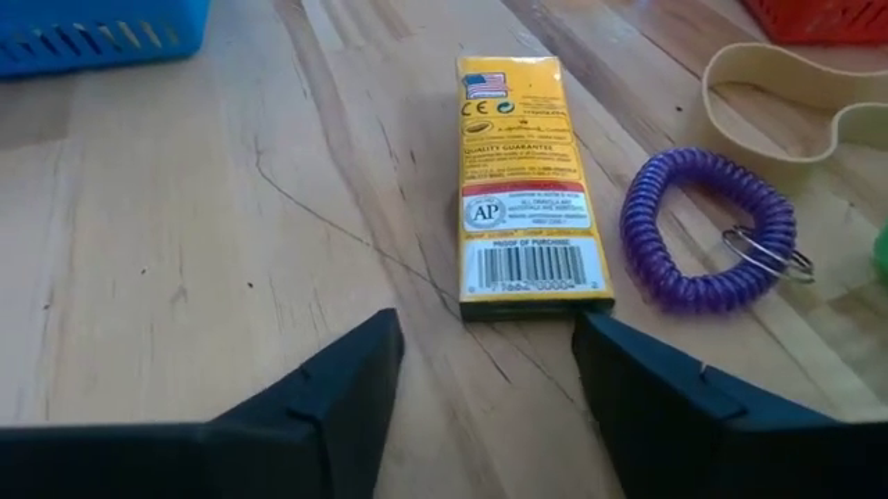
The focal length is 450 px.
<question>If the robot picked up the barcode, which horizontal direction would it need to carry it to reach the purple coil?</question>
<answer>right</answer>
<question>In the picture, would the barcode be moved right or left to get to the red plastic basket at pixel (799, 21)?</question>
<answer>right</answer>
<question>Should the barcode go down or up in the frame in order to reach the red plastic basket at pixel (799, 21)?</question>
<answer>up</answer>
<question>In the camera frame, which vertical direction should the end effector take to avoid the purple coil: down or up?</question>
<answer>down</answer>
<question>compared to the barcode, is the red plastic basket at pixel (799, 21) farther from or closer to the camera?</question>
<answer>farther</answer>
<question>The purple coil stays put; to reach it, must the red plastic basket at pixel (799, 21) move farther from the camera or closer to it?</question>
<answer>closer</answer>
